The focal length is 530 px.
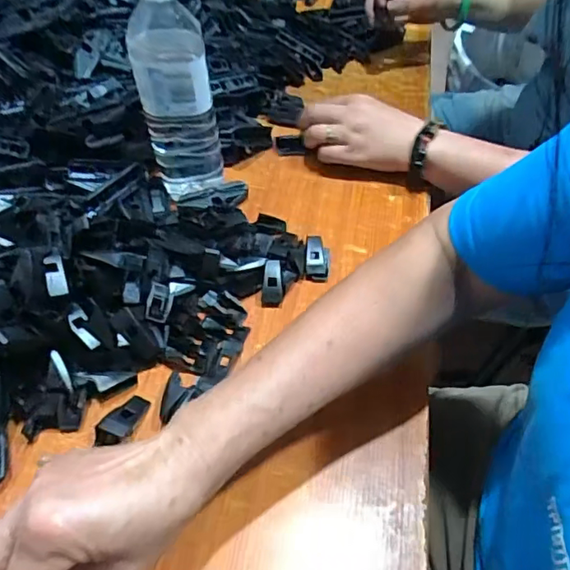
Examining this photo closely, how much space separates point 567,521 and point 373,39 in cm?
78.1

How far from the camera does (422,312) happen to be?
0.348 meters

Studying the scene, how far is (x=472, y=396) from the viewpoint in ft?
1.704

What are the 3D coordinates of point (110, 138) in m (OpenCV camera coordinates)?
(-0.169, -0.147, 0.581)

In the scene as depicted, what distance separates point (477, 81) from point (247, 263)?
0.726m

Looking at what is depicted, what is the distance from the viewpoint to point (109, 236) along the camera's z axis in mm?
497

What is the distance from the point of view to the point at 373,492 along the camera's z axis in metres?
0.369

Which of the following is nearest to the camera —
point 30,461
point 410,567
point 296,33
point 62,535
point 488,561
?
point 62,535

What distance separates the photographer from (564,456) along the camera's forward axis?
0.830 feet

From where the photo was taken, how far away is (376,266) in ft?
1.172

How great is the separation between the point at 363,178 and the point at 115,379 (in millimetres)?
344

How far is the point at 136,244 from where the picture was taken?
501 millimetres

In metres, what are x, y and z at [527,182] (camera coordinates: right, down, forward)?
(0.140, -0.059, 0.289)

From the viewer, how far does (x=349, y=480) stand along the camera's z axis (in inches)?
14.78

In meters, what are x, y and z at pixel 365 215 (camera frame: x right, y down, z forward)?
(0.090, -0.075, 0.572)

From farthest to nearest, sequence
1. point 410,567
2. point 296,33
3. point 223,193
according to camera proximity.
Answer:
point 296,33 > point 223,193 > point 410,567

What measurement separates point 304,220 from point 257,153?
0.409ft

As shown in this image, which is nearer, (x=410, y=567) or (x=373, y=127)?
(x=410, y=567)

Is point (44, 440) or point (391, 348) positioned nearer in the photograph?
point (391, 348)

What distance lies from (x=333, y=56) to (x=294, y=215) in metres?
0.354

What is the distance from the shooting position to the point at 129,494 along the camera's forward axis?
0.295m

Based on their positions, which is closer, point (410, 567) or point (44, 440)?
point (410, 567)

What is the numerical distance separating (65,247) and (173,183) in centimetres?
14.7
